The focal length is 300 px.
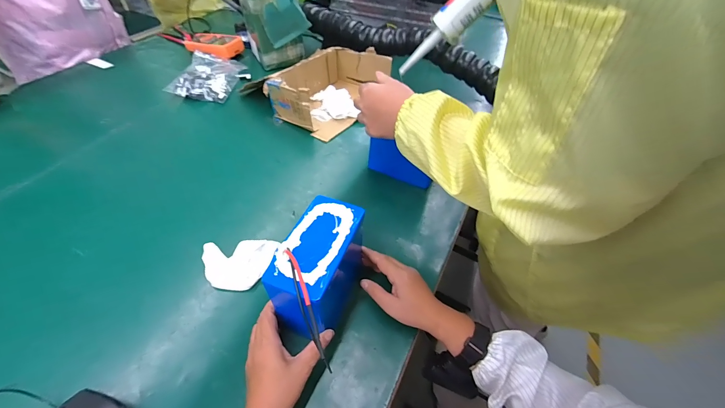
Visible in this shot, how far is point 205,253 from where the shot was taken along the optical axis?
50.1cm

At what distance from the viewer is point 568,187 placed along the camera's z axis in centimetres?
25.5

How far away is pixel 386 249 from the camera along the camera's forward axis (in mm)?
580

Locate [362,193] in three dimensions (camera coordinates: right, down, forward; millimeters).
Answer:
(0, -21, 627)

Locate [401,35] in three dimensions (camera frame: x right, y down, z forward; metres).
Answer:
(0.105, -0.452, 0.818)

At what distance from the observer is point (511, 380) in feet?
1.19

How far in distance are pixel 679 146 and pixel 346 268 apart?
0.37m

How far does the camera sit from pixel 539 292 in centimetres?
56.6

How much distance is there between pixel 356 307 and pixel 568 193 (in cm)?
32.9

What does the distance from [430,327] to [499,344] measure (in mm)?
84

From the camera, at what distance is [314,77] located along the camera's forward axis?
0.83 m

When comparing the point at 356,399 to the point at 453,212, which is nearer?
the point at 356,399

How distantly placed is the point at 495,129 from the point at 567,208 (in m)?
0.10

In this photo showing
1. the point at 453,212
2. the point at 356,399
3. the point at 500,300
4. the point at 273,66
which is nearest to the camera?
the point at 356,399

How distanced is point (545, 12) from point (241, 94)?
2.578ft

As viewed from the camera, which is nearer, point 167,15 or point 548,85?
point 548,85

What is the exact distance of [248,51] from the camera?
3.365 feet

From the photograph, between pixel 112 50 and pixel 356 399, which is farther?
pixel 112 50

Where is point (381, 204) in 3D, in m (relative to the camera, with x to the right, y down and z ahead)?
(0.038, 0.002, 0.614)

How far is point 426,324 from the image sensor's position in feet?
1.35

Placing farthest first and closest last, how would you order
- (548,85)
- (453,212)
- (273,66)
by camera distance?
1. (273,66)
2. (453,212)
3. (548,85)

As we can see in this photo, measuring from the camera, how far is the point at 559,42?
0.21m

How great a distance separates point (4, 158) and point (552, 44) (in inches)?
43.51
